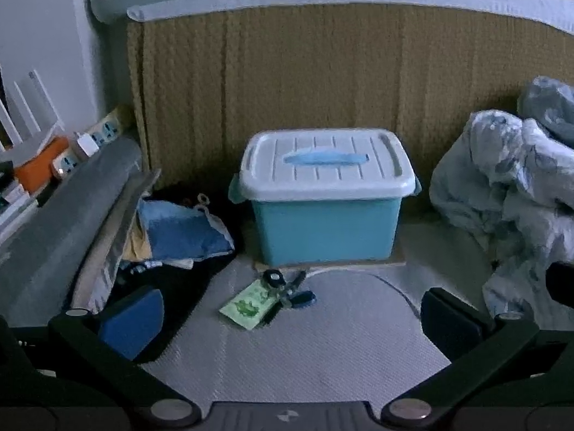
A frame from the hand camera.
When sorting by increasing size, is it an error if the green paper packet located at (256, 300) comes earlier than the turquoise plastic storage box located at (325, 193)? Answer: No
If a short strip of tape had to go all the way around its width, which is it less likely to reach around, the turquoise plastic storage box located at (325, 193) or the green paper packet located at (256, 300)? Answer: The turquoise plastic storage box
